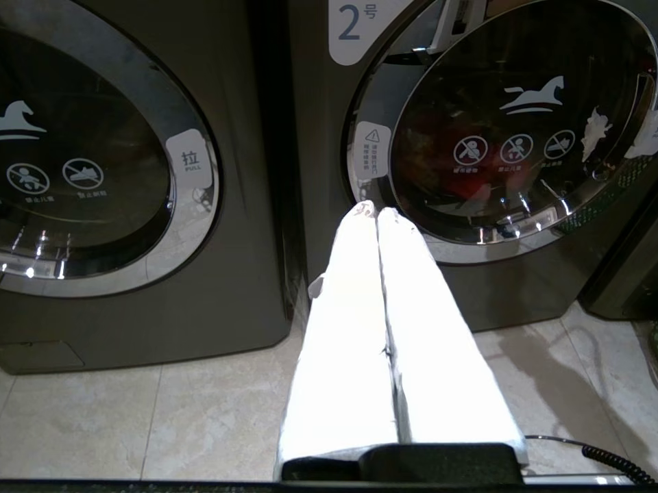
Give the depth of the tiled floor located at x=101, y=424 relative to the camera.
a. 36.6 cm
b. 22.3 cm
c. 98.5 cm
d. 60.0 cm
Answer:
c
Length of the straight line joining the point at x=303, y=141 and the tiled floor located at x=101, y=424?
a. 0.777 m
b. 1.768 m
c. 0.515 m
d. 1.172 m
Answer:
a
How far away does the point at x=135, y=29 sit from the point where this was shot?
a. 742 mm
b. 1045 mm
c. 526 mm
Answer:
c
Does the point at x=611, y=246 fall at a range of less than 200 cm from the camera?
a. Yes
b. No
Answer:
a
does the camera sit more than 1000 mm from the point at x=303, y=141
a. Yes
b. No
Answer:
b
